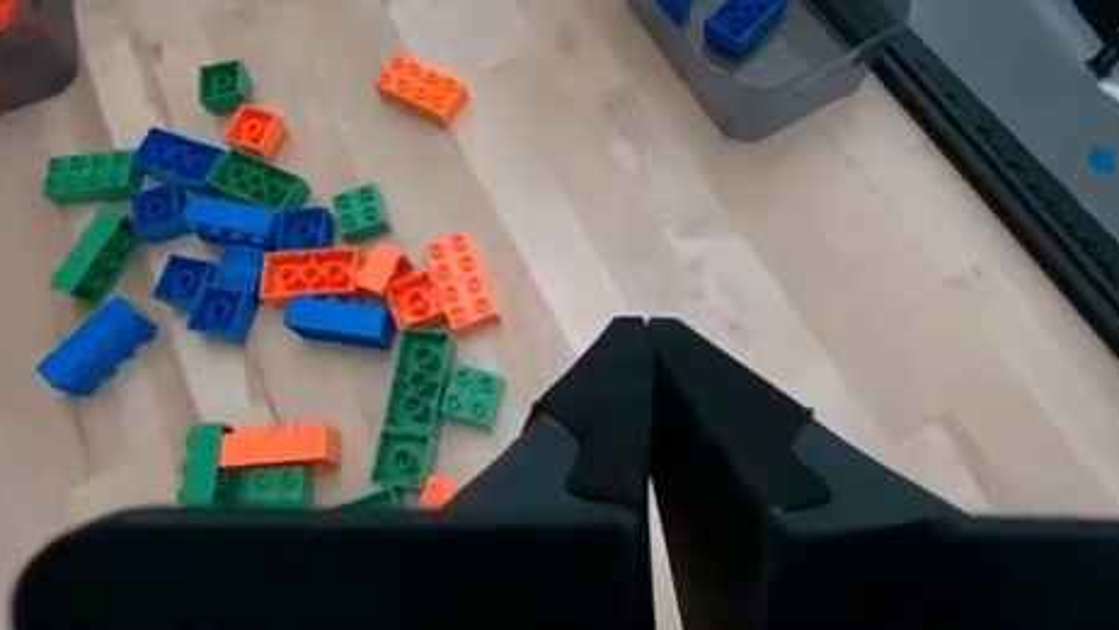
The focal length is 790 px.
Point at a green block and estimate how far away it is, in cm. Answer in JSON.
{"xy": [98, 260], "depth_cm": 53.2}
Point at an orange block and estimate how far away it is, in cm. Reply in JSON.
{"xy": [425, 90], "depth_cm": 58.6}
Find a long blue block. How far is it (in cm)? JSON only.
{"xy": [85, 359], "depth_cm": 49.9}
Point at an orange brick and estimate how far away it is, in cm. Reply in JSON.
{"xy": [260, 129], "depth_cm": 57.7}
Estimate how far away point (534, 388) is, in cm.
50.6
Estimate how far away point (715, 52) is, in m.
0.607
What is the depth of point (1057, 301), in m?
0.511
